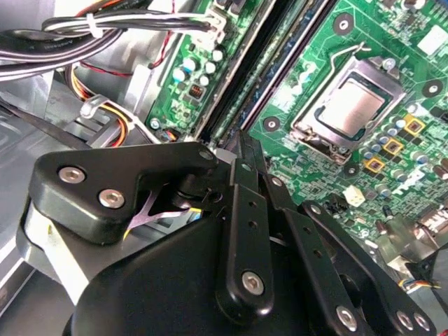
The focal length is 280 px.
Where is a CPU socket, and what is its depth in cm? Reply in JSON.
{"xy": [352, 104], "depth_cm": 18.4}
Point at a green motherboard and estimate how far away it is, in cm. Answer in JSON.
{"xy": [351, 129], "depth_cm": 19.3}
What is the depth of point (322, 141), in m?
0.20
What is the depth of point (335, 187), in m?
0.23
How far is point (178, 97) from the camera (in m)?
0.20
